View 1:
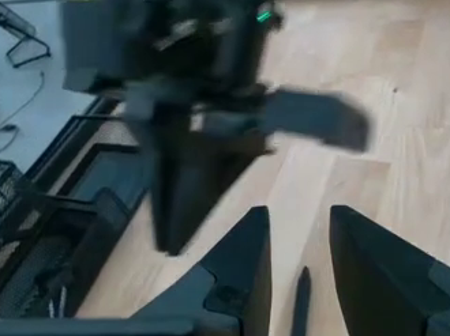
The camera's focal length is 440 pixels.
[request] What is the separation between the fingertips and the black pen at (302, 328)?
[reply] 21.2 cm
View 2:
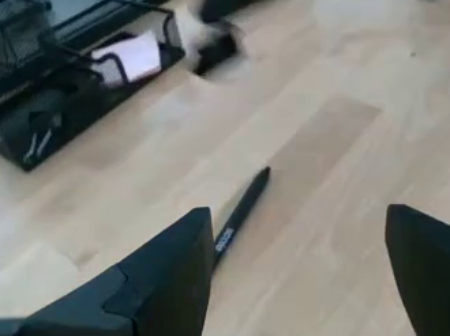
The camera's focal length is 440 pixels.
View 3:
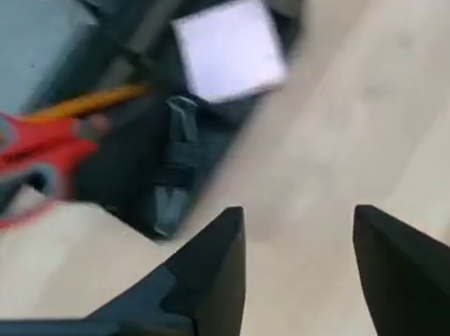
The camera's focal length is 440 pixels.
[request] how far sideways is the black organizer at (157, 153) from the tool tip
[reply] left: 8.7 cm
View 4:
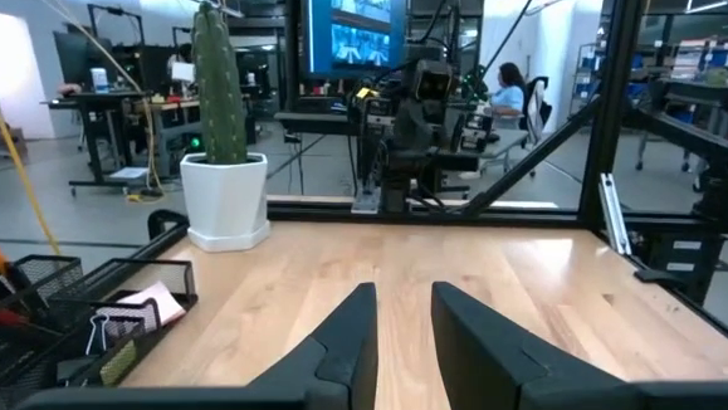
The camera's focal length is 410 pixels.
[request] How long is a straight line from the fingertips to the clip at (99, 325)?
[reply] 39.9 cm
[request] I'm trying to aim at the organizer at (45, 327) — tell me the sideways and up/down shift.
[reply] left: 29.9 cm / down: 15.7 cm
